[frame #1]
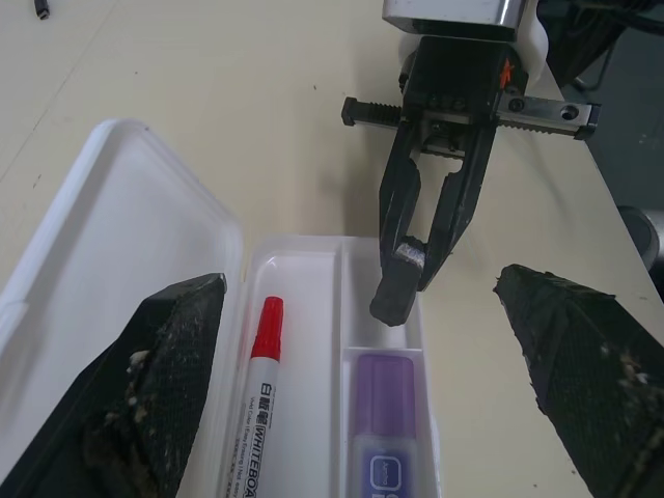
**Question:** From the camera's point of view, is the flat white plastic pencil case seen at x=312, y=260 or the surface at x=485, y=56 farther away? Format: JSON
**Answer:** {"value": "flat white plastic pencil case seen at x=312, y=260"}

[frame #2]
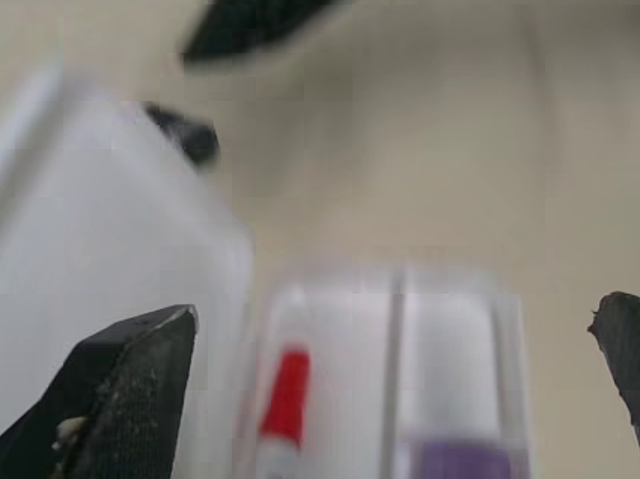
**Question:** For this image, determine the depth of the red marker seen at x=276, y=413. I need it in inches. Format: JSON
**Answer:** {"value_in": 7.0}

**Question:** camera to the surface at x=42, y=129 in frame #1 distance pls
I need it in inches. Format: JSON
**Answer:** {"value_in": 11.3}

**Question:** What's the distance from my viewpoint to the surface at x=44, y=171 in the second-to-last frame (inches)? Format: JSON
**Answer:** {"value_in": 10.4}

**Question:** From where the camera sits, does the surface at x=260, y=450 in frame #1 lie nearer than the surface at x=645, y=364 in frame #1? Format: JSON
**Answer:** {"value": false}

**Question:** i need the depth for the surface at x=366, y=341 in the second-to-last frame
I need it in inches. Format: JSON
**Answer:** {"value_in": 8.0}

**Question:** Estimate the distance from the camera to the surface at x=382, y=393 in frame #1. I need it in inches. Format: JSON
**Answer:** {"value_in": 7.0}

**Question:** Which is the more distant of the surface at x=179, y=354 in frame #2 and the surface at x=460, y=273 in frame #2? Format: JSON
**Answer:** {"value": "surface at x=460, y=273 in frame #2"}

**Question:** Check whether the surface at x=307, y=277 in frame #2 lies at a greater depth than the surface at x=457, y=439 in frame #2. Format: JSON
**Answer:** {"value": true}

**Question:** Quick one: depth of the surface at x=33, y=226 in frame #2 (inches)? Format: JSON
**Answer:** {"value_in": 5.3}

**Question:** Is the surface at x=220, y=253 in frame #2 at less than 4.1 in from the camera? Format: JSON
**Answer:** {"value": false}

